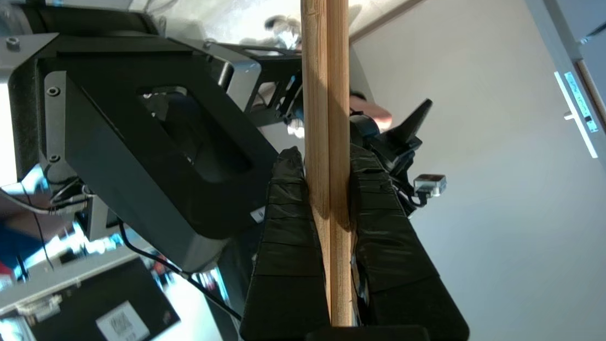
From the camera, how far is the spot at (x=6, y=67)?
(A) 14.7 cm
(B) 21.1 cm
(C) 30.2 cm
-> C
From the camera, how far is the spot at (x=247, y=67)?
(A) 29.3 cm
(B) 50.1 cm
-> B
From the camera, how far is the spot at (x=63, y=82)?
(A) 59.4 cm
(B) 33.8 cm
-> B
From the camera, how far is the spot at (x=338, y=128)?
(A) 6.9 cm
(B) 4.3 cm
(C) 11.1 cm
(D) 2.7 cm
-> C
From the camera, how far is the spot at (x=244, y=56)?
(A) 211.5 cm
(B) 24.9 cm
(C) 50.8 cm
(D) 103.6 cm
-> C
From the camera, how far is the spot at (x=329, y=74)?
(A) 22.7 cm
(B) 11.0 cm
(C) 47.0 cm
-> B
